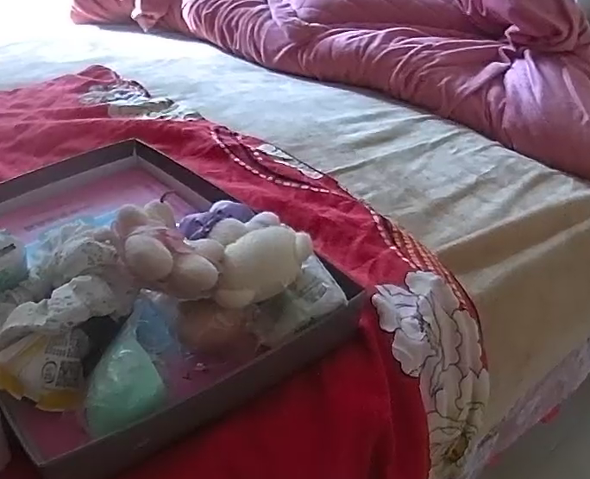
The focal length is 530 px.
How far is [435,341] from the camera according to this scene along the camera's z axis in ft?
1.17

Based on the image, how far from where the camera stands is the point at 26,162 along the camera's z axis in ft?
1.74

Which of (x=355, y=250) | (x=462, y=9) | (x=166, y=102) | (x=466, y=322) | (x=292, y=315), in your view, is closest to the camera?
(x=292, y=315)

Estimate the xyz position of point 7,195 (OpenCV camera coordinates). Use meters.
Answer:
(-0.256, -0.049, 0.435)

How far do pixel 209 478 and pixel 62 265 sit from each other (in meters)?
0.15

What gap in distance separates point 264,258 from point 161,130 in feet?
1.08

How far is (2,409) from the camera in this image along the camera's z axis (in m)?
0.23

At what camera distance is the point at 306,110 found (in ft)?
2.28

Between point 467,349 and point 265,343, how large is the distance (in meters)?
0.16

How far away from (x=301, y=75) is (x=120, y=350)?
677 millimetres

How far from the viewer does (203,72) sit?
32.92 inches

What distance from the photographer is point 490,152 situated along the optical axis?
64.5 centimetres

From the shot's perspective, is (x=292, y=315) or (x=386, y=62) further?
(x=386, y=62)

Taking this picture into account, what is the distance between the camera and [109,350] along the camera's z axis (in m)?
0.26

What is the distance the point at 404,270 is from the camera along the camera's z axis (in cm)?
40.1

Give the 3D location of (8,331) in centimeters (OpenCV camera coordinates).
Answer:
(-14.7, 4.4, 24.4)

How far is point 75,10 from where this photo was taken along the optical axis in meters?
1.18

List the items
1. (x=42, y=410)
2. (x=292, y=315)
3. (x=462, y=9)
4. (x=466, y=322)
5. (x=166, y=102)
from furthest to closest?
(x=462, y=9) > (x=166, y=102) > (x=466, y=322) > (x=292, y=315) > (x=42, y=410)

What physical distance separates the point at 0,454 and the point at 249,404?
0.14 m

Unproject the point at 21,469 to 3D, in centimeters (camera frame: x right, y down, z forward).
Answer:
(-14.5, 12.2, 23.9)

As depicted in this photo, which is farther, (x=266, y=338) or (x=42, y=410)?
(x=266, y=338)

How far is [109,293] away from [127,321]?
0.02m
